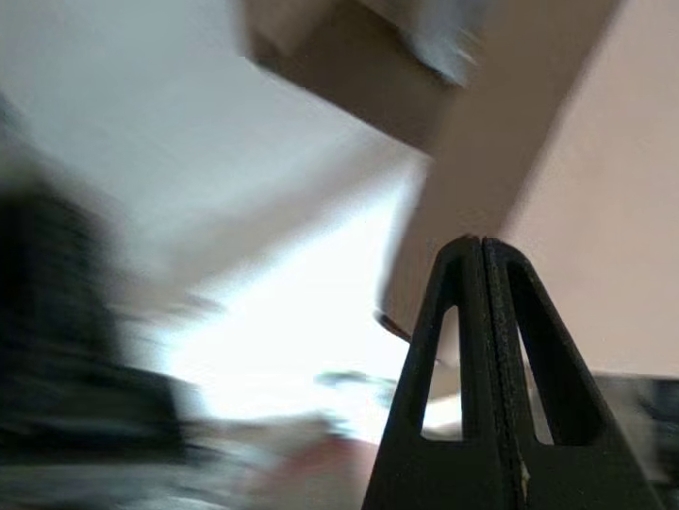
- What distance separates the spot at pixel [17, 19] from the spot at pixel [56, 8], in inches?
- I get 1 in.
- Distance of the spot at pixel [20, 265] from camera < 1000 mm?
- Yes
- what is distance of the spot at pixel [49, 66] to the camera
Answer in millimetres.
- 437 mm from the camera.
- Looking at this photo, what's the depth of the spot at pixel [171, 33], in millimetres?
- Somewhere near 438 mm.
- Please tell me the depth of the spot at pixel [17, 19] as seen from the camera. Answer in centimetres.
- 40 cm or so.
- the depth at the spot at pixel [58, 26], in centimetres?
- About 42 cm from the camera.
